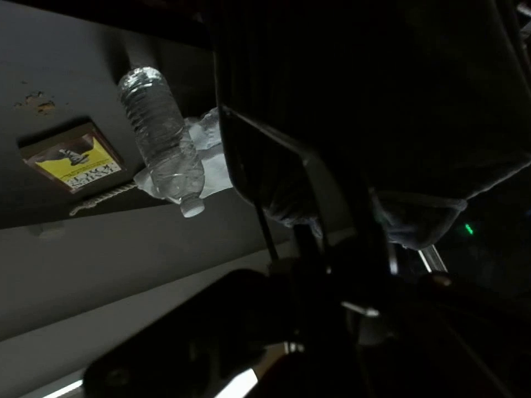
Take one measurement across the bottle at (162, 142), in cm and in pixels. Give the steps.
Physical span ≈ 6.5 cm
Opposite edges: (140, 152), (188, 132)
Span in pixels = √((188 − 140)² + (152 − 132)²) = 52 px
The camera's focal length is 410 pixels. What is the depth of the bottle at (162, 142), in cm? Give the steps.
Distance from the camera = focal length × physical span / span in pixels = 410 × 6.5 / 52 = 51.2 cm
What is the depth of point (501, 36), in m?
0.507
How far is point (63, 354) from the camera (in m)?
1.031
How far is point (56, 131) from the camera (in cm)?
55.0
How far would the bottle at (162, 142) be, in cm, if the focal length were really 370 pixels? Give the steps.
Distance from the camera = focal length × physical span / span in pixels = 370 × 6.5 / 52 = 46.2 cm
